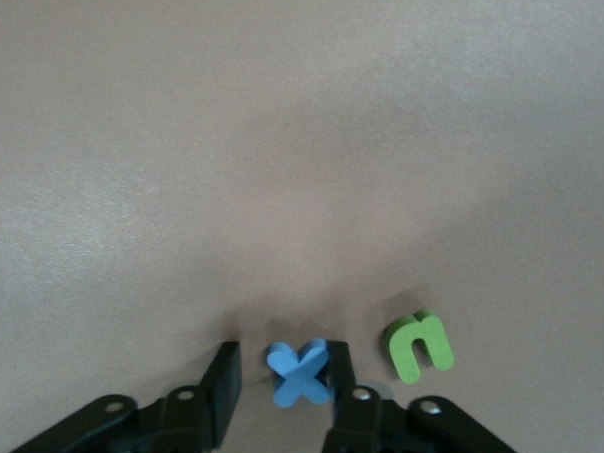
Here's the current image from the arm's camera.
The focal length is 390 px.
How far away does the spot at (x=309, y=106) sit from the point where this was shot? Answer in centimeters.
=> 14.5 centimeters
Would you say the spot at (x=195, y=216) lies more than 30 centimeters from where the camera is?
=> no
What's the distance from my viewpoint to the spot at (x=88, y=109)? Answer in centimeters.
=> 14.2 centimeters
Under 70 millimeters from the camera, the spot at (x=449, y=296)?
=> no
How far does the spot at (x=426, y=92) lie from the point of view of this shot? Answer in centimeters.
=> 14.6 centimeters
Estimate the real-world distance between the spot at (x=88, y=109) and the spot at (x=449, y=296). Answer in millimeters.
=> 156 millimeters
